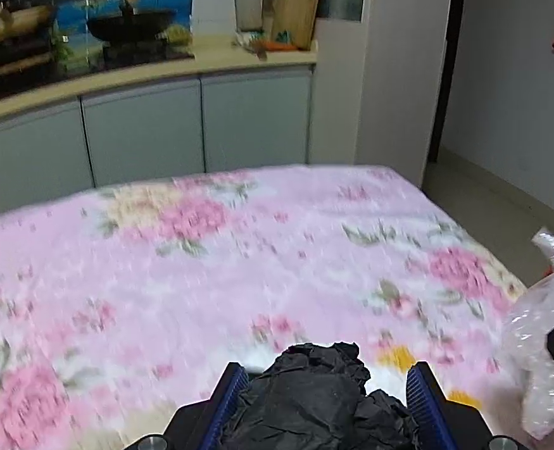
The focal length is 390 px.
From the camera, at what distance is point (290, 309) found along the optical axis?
0.324 metres

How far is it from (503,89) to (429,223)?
2.078 metres

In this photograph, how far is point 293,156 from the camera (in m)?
1.398

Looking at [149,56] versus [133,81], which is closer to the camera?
[133,81]

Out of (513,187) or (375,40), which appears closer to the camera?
(375,40)

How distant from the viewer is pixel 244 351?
0.937 ft

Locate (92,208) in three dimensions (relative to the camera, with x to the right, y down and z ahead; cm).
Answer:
(-23.5, -2.7, 45.7)

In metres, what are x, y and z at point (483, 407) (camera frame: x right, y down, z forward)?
(0.147, 0.129, 0.229)

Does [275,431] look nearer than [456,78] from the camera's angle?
Yes

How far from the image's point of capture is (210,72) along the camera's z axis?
3.667ft

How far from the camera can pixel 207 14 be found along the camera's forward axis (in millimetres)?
1501

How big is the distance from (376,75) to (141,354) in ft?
3.316

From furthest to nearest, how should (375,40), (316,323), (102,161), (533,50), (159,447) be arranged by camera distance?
(533,50) → (102,161) → (375,40) → (316,323) → (159,447)

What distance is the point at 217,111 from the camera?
119.1 centimetres

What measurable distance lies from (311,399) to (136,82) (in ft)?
3.753

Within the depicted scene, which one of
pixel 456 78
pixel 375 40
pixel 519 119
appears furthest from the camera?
pixel 456 78

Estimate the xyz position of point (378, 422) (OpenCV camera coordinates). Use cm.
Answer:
(2.4, 4.8, 8.4)

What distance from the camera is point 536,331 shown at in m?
0.174

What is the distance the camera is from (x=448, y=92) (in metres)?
2.329

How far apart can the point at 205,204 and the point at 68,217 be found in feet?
0.578

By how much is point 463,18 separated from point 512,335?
2553mm

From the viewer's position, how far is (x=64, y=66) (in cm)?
120.6

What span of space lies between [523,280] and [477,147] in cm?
115.6
